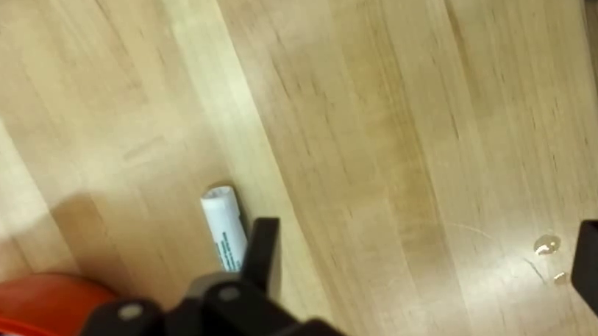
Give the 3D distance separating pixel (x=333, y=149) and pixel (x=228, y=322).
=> distance from pixel (x=333, y=149) to pixel (x=228, y=322) is roughly 0.20 meters
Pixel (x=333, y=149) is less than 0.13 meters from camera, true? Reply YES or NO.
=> NO
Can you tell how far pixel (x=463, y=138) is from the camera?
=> Pixel (x=463, y=138) appears at a camera distance of 0.29 meters.
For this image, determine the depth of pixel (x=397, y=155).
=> The camera is separated from pixel (x=397, y=155) by 0.29 meters.
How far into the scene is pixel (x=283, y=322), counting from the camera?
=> The range from the camera to pixel (x=283, y=322) is 0.10 meters.
